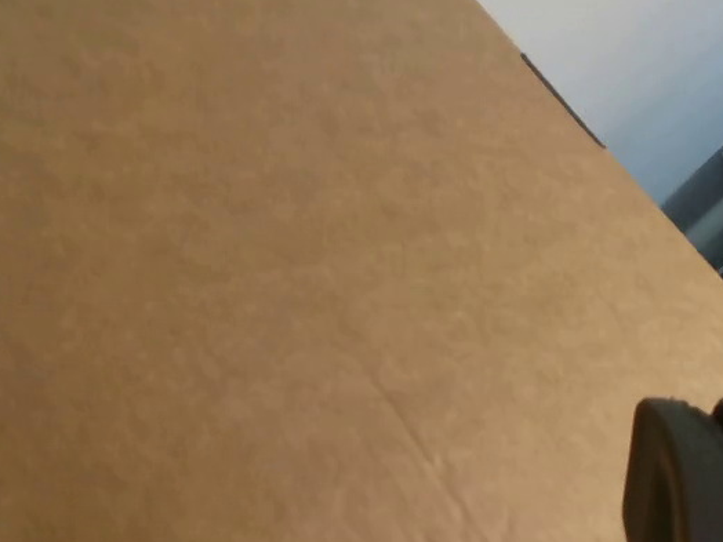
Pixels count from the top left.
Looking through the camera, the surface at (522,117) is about 28.4 centimetres away.
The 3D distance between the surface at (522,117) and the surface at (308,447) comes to 16.7 centimetres.
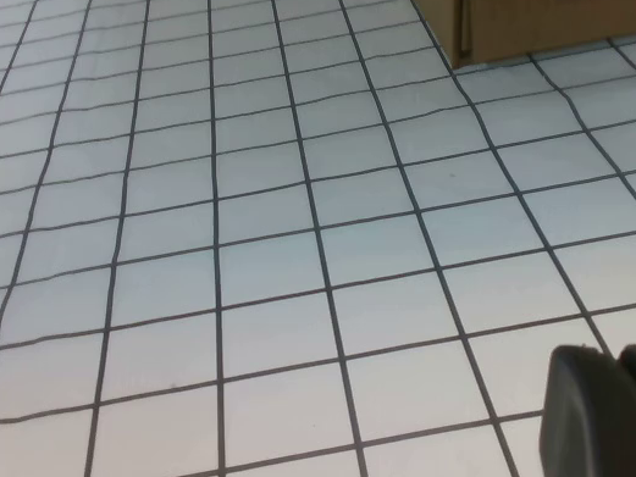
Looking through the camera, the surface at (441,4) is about 44.4 centimetres away.
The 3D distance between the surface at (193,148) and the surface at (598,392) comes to 34.0 centimetres.
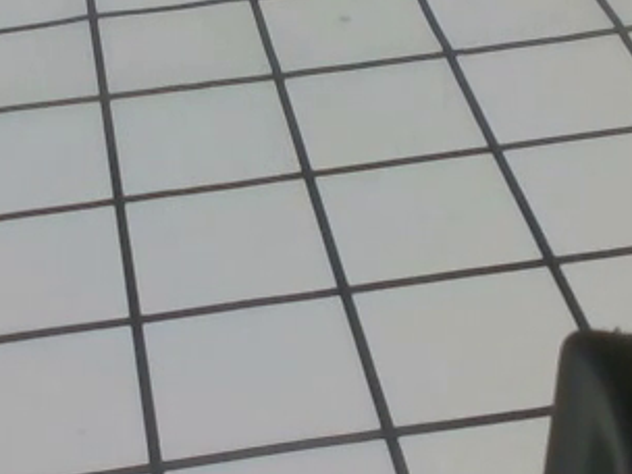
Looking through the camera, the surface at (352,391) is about 27.1 centimetres away.
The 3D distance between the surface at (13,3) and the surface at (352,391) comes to 17.1 centimetres.
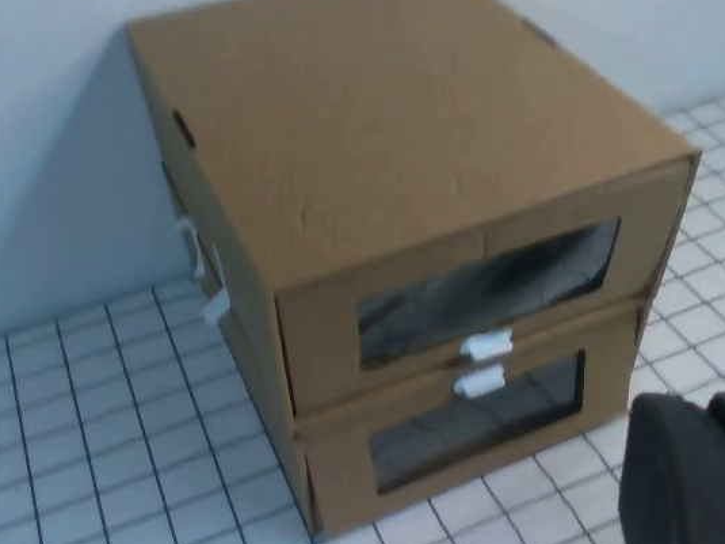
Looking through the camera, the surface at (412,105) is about 55.9 centimetres away.
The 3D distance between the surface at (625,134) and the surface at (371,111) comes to 16.5 centimetres.
